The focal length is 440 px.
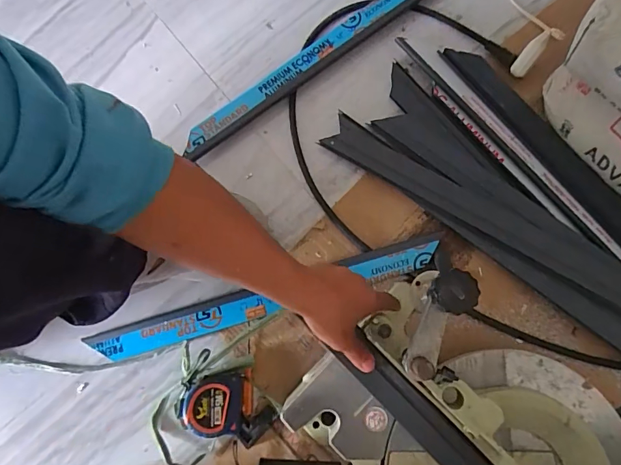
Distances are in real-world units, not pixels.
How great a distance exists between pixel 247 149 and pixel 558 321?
1.604 feet

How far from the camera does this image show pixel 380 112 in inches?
24.22

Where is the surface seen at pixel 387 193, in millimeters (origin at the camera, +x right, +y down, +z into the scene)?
(111, -57, 612)

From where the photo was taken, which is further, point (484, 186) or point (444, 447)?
point (484, 186)

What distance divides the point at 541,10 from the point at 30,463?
3.195ft

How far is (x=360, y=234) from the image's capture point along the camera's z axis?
1.960ft

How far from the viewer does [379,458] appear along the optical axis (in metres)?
0.48

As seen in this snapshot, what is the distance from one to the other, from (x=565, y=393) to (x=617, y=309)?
4.90 inches

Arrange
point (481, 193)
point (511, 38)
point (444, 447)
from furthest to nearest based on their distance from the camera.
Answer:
point (511, 38), point (481, 193), point (444, 447)

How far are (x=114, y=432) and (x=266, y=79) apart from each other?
0.52m

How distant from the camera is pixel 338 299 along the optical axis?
16.90 inches

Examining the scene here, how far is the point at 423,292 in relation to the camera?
0.46 m

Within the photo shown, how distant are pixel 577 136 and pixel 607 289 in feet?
0.65

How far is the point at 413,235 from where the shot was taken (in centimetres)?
58.5

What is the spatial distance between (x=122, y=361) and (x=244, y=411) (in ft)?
0.59

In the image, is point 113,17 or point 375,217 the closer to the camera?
point 375,217

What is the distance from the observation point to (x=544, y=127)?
58.0cm

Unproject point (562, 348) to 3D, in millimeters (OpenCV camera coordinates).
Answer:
(326, 149, 547)

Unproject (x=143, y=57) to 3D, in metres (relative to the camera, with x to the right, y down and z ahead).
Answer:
(-0.256, -0.271, 0.679)

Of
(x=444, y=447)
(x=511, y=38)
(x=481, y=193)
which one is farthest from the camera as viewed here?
(x=511, y=38)

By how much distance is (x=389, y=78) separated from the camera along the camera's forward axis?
61.5cm

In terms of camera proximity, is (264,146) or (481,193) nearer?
(481,193)

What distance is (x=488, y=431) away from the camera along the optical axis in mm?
400
